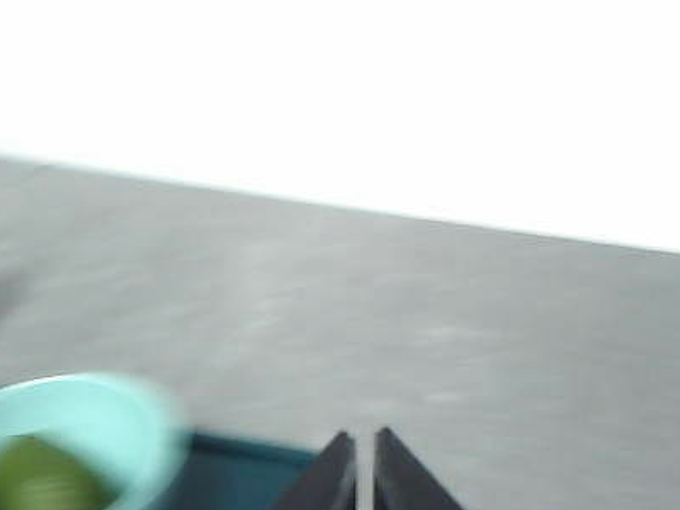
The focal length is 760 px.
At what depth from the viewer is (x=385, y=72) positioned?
0.696m

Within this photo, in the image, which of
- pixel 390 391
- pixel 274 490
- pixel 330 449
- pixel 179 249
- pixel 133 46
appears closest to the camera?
pixel 330 449

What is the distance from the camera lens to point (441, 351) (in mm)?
559

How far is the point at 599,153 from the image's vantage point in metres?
0.680

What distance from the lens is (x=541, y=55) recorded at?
655 millimetres

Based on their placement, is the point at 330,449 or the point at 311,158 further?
the point at 311,158

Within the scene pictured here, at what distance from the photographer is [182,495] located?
429mm

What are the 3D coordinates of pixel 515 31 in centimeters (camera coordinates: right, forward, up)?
(14.9, 65.2, 19.0)

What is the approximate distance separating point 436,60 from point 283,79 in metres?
0.145

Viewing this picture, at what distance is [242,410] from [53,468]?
0.476 ft

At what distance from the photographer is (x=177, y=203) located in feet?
2.495

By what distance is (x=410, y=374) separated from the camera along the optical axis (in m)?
0.533

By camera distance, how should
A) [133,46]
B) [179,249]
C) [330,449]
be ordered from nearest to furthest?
[330,449] → [179,249] → [133,46]

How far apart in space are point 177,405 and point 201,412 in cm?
1.8

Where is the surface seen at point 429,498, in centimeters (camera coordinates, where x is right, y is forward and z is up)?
(1.1, 9.6, -3.1)

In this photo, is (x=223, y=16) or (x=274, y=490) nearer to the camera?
(x=274, y=490)

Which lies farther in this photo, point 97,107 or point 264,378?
point 97,107

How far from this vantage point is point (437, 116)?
703 millimetres

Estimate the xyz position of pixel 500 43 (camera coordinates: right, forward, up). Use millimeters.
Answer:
(138, 659, 182)

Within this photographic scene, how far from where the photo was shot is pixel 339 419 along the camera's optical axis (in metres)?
0.491

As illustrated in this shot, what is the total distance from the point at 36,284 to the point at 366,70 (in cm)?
33.8

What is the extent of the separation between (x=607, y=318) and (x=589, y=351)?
54mm

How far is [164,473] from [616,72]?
0.494 m
